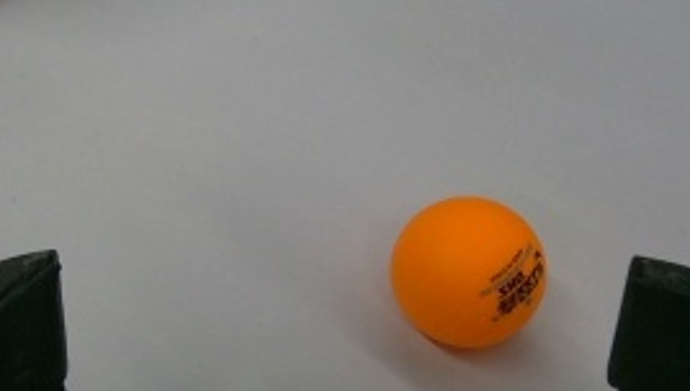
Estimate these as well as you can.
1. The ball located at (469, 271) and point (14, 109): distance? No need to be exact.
About 19 cm.
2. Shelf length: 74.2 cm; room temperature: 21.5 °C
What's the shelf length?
74.2 cm
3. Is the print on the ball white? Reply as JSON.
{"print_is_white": false, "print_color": "black"}
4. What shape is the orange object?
Round, a sphere
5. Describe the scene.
An orange ball with dark printing on it rests on a plain, pale grey surface. Two dark gripper fingers show at the lower left and lower right edges. Nothing else is lying on the surface.
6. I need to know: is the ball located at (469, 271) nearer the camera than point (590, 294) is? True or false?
True.
